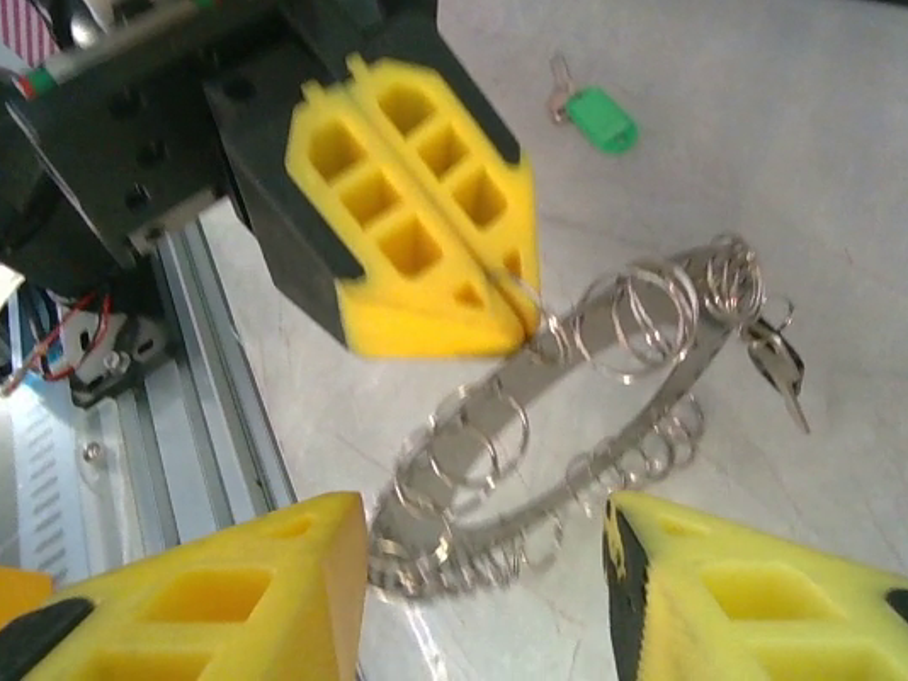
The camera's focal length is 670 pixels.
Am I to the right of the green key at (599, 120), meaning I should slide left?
nope
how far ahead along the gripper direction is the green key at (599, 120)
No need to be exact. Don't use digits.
eleven inches
